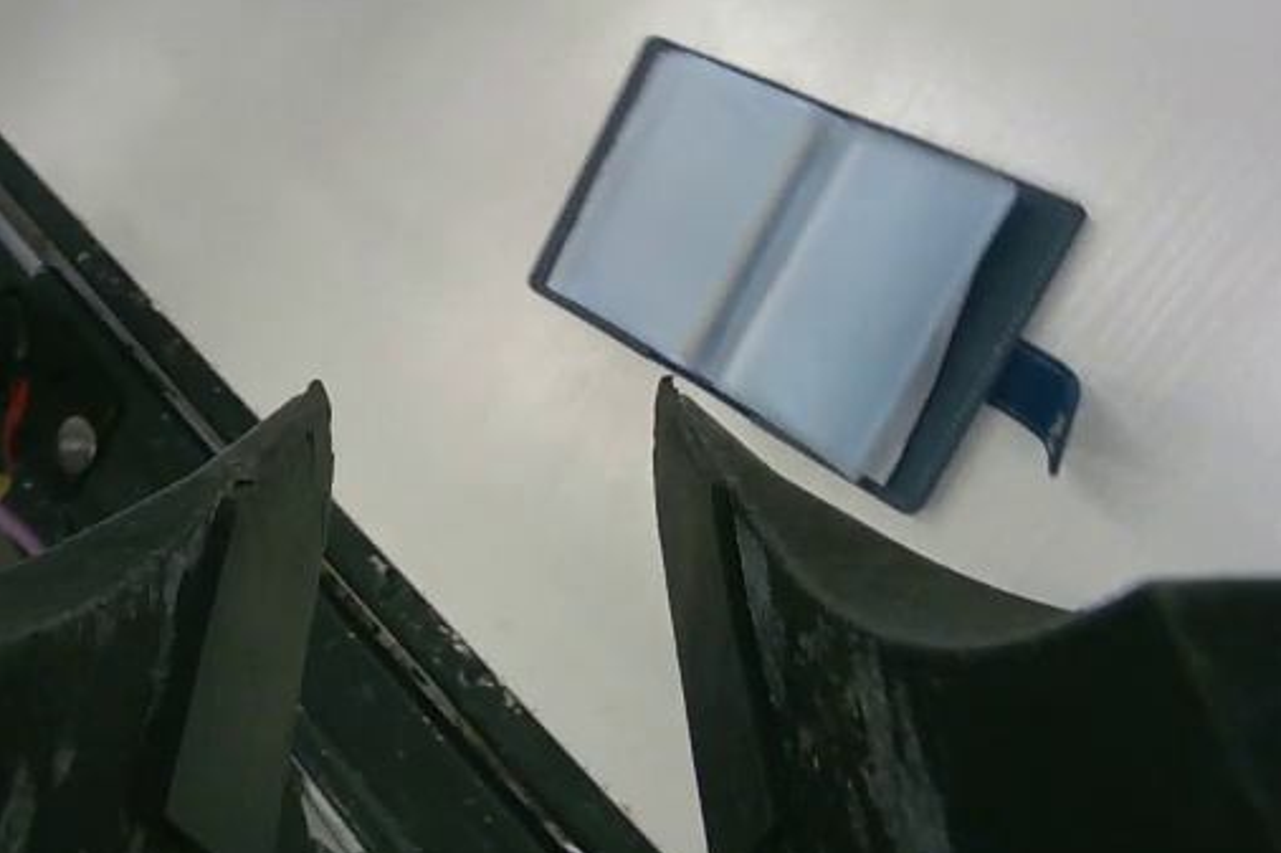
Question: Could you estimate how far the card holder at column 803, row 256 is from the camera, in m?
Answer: 0.314 metres

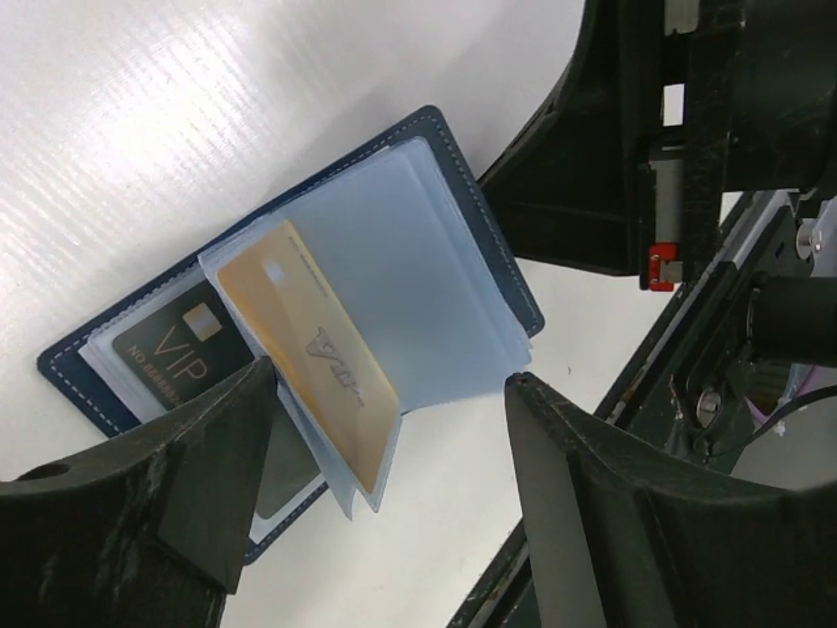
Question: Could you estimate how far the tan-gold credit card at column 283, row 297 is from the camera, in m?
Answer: 0.148 metres

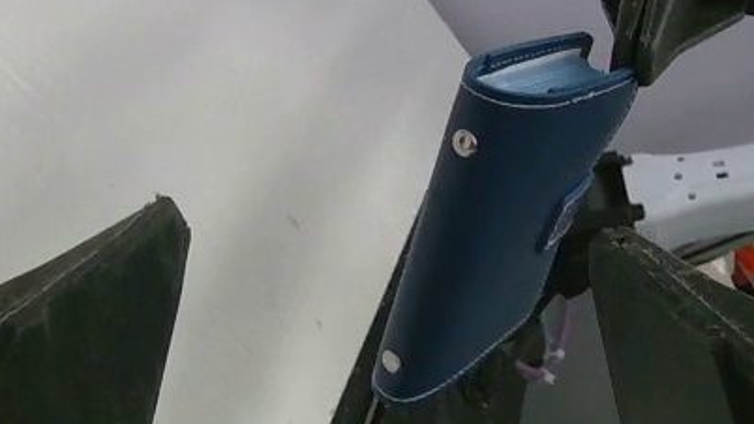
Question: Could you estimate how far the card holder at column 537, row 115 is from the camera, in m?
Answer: 0.182 metres

